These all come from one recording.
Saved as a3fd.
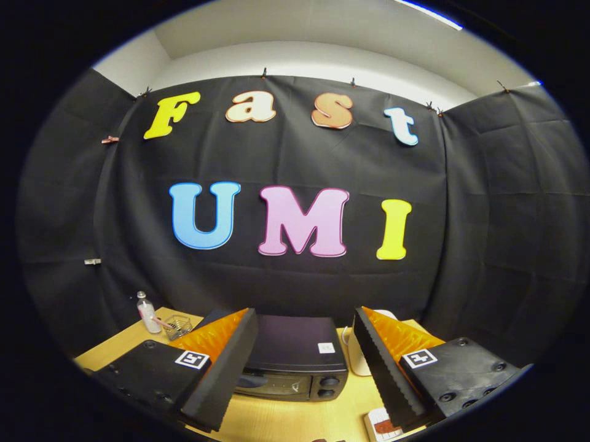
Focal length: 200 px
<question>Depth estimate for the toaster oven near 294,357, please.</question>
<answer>29.0 centimetres</answer>
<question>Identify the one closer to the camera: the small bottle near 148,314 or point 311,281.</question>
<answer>The small bottle near 148,314</answer>
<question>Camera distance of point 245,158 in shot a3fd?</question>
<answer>80.7 centimetres</answer>
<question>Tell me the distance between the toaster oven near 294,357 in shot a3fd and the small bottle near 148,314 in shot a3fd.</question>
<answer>53.6 centimetres</answer>
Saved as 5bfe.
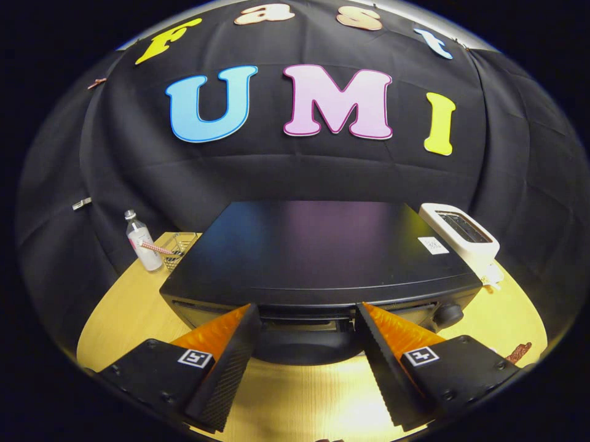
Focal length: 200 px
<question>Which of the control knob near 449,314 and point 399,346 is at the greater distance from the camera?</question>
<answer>The control knob near 449,314</answer>
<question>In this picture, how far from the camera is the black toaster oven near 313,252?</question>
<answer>19.5 centimetres</answer>
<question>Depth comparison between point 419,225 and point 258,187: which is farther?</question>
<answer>Point 258,187</answer>
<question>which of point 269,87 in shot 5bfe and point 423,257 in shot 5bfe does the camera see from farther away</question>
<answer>Point 269,87 in shot 5bfe</answer>
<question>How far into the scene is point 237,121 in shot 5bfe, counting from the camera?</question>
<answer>56.2 centimetres</answer>
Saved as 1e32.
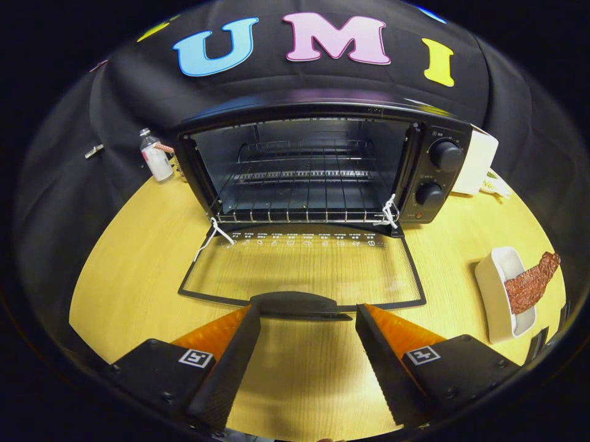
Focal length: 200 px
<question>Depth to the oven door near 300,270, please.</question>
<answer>23.9 centimetres</answer>
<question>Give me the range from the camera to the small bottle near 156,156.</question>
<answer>41.7 centimetres</answer>
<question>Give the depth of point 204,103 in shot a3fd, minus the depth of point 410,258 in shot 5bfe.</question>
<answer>63.3 centimetres</answer>
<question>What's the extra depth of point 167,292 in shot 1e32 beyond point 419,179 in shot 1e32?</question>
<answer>5.6 centimetres</answer>
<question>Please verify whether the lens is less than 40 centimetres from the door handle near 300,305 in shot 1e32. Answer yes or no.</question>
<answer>Yes</answer>
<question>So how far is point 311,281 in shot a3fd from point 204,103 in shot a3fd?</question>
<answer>113.5 centimetres</answer>
